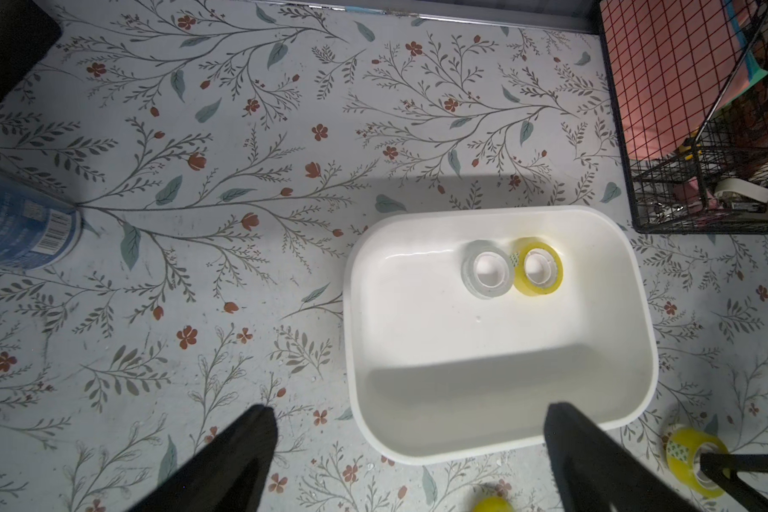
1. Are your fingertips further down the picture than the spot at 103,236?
yes
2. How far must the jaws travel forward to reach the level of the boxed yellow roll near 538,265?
0.193 m
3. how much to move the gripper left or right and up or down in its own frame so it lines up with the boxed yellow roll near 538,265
0.133 m to the right, 0.051 m down
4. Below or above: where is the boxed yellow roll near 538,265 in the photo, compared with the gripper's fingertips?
above
